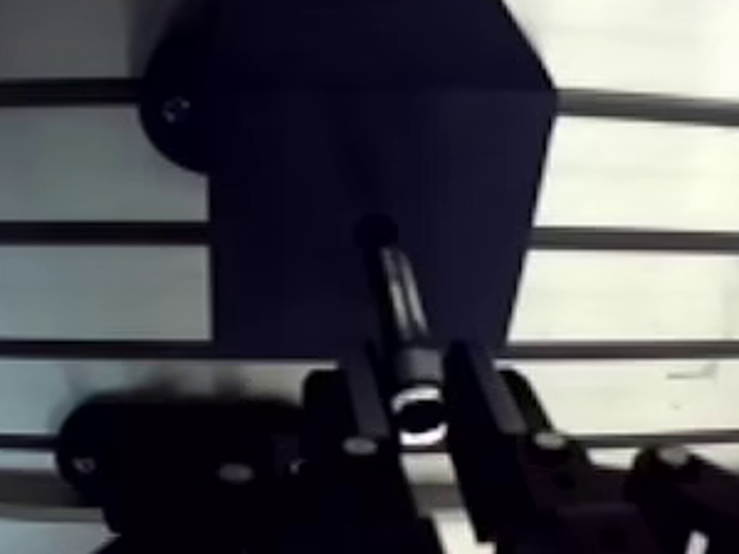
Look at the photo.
What's the camera depth reading for the dark block @ (367, 134)? I need it in meters. Return JSON. -> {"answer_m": 0.199}
How far back from the lens is the spot at pixel (231, 87)? I need it in meters. Return JSON. -> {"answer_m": 0.191}
need distance the spot at pixel (315, 251) to the dark block @ (367, 134)
I need it in meters. Return JSON. -> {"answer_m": 0.031}
Find which of the spot at pixel (379, 419) and the spot at pixel (85, 238) lies farther from the camera. Return JSON. -> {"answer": "spot at pixel (85, 238)"}
For this photo, is the spot at pixel (500, 263) or the spot at pixel (124, 352) closer to the camera? Return JSON. -> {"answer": "spot at pixel (500, 263)"}
Checking: how far is the spot at pixel (569, 30) from my camera right now? I need it in meters. Return JSON. -> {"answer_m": 0.263}
I want to know how far the spot at pixel (315, 251) is from the camera. I need it in meters. Return JSON. -> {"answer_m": 0.215}
